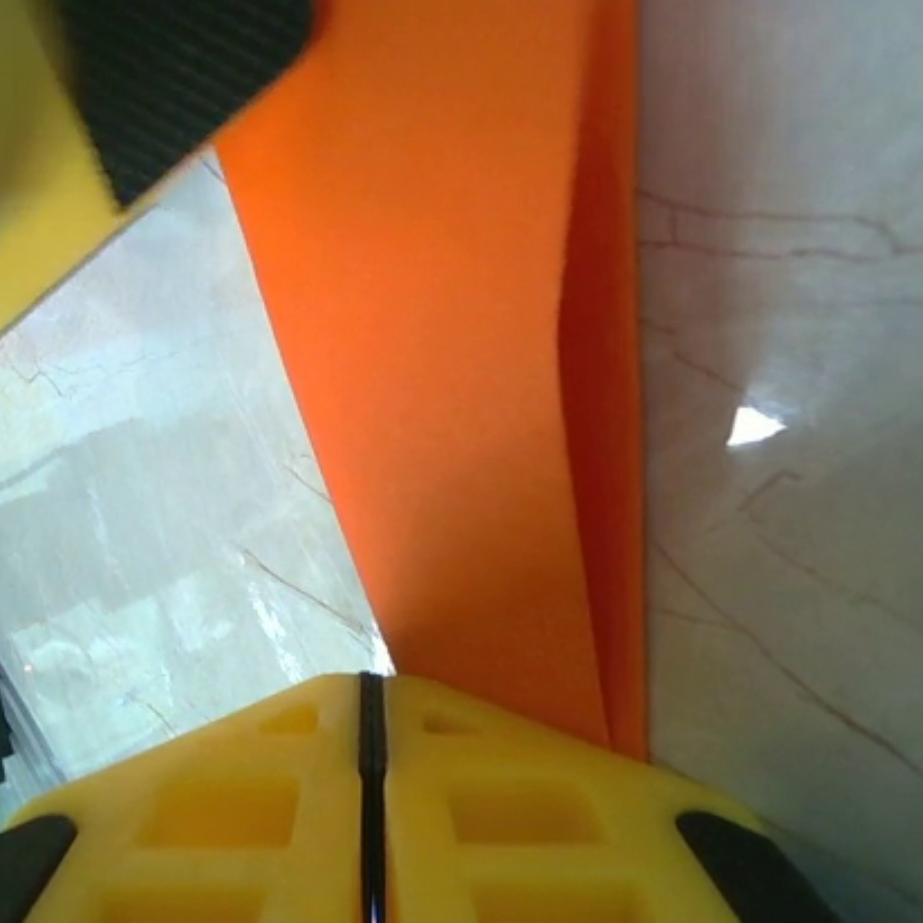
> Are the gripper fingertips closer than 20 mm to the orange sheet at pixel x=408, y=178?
Nope
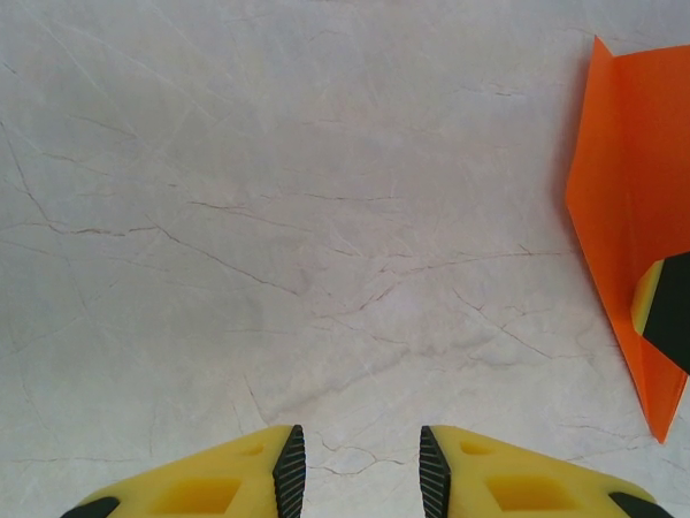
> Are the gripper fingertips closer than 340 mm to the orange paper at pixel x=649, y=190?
Yep
